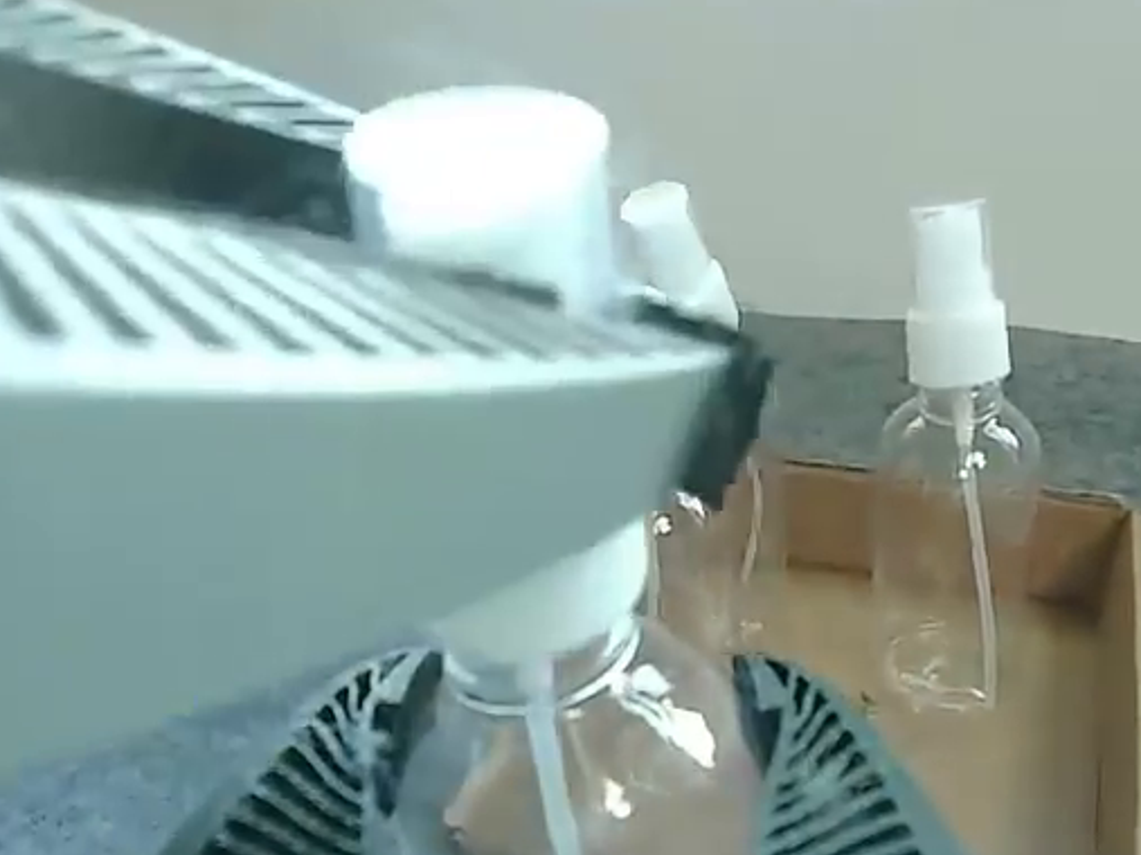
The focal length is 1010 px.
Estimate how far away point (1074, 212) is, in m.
0.42
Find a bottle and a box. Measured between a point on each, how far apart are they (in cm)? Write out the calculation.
Bottle: pixel (957, 487), depth ≈ 24.9 cm
Box: pixel (1047, 784), depth ≈ 26.9 cm
Gap across the image ≈ 8.4 cm
Depth gap = 26.9 − 24.9 = 2.0 cm
Straight-line distance = √(gap across the image² + depth gap²) = √(8.4² + 2.0²) = 8.6 cm
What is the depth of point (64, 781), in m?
0.31
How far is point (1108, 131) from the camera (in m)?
0.40
